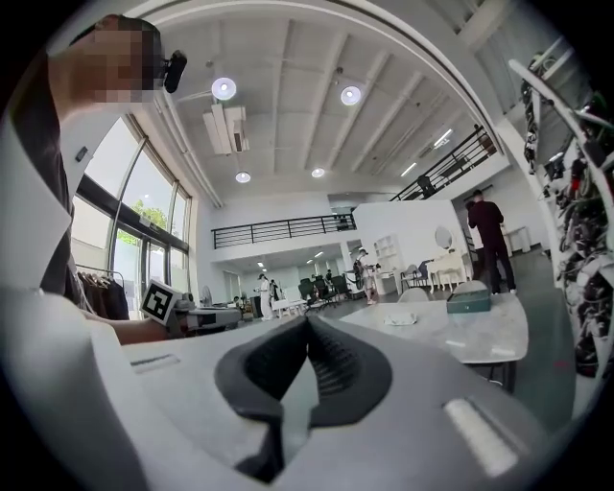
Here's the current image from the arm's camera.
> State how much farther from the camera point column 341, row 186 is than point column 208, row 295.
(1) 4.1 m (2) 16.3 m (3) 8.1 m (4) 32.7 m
1
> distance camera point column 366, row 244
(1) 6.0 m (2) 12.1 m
1
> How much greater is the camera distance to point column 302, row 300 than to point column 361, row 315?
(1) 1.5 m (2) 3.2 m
1
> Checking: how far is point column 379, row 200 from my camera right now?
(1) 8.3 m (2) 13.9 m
1
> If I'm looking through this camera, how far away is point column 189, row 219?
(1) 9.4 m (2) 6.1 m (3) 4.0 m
3
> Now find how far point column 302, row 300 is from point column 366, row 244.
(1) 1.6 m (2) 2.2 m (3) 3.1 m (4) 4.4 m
4
